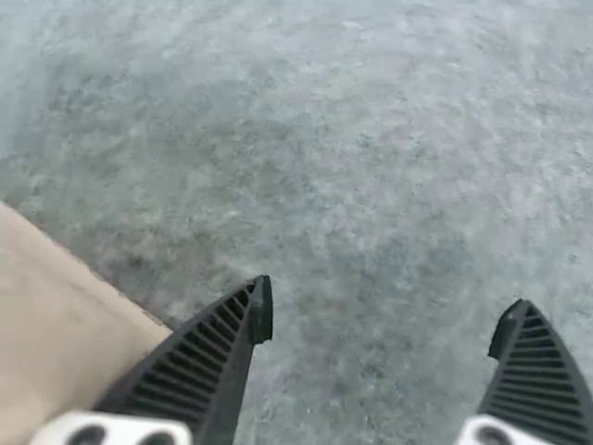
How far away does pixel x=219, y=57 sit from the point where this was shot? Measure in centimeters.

Close to 21.8 cm.

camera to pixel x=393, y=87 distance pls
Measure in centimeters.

I'd say 21.8 cm.

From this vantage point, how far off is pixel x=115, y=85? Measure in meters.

Pixel x=115, y=85 sits about 0.208 m away.

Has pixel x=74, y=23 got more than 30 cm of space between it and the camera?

no

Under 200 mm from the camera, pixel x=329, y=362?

yes

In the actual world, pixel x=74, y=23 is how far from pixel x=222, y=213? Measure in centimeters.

Estimated: 13.3 cm.

